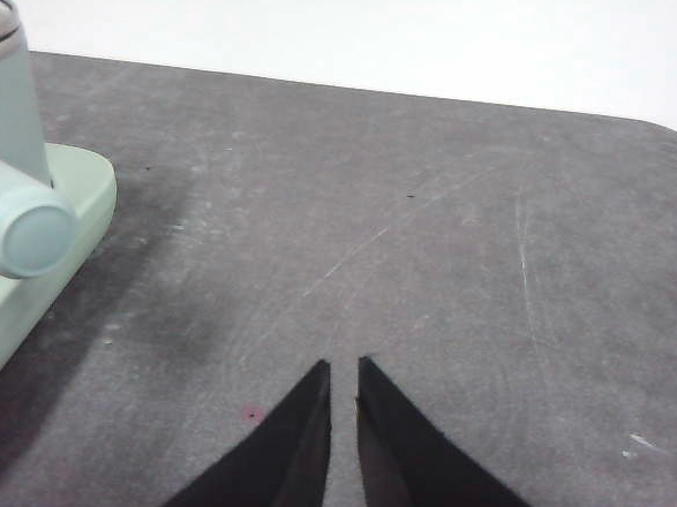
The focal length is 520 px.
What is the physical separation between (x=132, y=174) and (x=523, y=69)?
490 millimetres

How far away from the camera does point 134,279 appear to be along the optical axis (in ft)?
1.05

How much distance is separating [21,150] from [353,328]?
0.629 ft

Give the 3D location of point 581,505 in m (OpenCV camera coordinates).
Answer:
(0.107, 0.111, 0.229)

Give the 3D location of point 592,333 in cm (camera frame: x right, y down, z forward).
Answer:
(15.8, 5.0, 32.4)

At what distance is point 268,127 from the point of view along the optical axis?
1.775 feet

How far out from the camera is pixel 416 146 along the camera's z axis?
544 millimetres

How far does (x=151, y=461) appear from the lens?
22.4 centimetres

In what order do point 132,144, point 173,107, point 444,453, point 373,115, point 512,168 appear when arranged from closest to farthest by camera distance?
point 444,453, point 132,144, point 512,168, point 173,107, point 373,115

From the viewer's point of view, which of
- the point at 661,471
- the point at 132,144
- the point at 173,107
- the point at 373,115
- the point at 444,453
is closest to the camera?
the point at 444,453

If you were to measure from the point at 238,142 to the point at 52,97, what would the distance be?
0.21 meters

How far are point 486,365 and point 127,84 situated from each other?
1.682 feet

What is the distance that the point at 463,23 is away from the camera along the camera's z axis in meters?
0.63

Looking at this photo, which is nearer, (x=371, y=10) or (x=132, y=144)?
(x=132, y=144)

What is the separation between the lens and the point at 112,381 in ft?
0.84

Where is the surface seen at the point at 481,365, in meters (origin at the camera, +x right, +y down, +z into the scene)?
(0.080, 0.063, 0.292)

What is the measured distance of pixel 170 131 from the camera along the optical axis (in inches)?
19.91

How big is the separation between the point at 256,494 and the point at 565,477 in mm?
216

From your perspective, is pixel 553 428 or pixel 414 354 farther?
pixel 414 354

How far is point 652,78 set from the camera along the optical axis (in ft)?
2.13

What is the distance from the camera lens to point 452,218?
1.399 ft

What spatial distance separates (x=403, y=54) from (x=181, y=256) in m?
0.44

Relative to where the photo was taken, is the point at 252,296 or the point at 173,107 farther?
the point at 173,107
